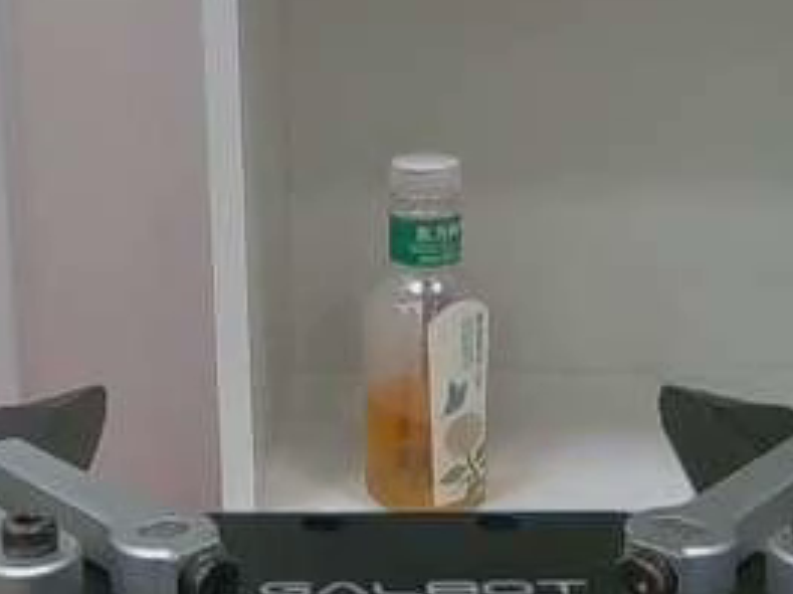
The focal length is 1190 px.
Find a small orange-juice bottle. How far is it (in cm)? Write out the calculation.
Position in the image: (426, 375)
Edge pixels: (366, 331), (489, 331)
Apparent size = 489 - 366 = 123 px
Actual size ~ 6.9 cm
Depth = focal length * actual size / apparent size = 1190 * 6.9 / 123 = 66.8 cm
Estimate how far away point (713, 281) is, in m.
0.863
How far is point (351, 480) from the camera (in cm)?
71.2
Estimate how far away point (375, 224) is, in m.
0.871
